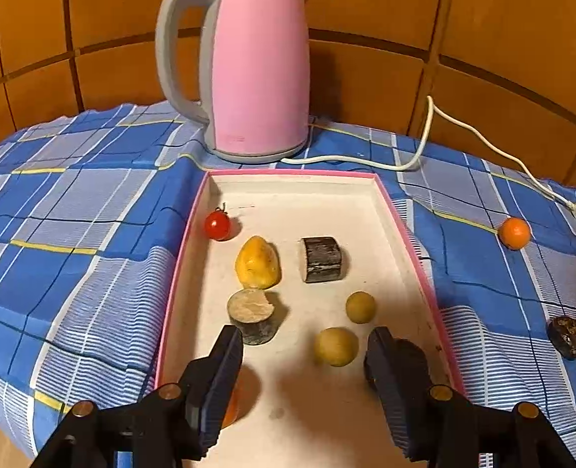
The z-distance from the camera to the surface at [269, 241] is 0.282 m.
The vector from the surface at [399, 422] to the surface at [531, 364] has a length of 0.233 m.
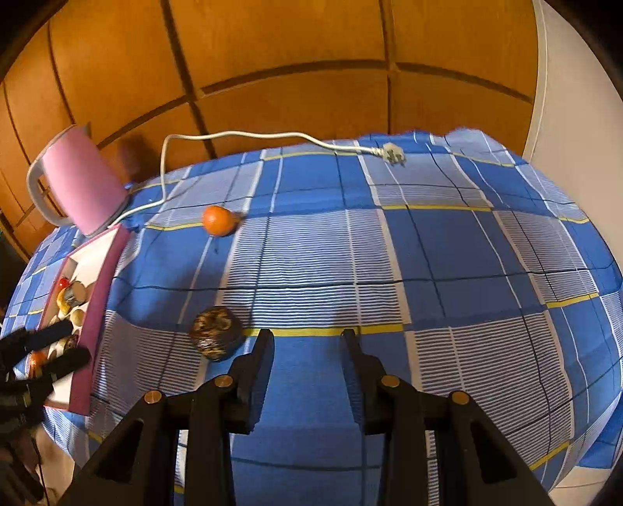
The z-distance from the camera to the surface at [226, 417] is 0.063 m.
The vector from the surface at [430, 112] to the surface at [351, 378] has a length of 0.502 m.
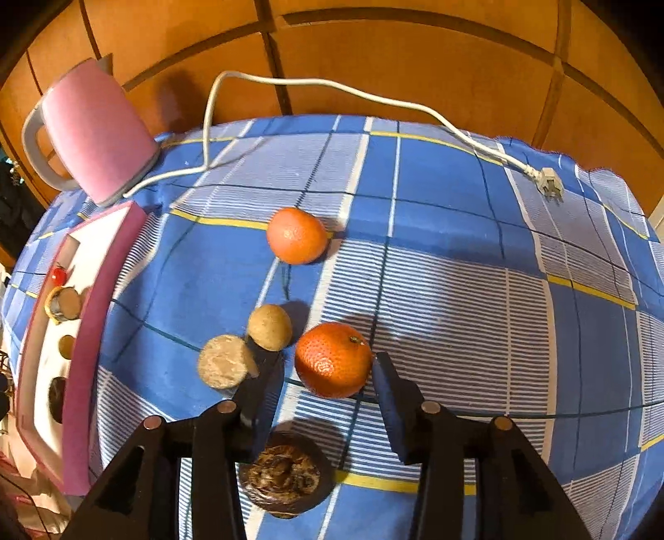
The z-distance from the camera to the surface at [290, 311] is 0.162 m.
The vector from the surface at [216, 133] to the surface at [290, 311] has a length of 0.318 m.
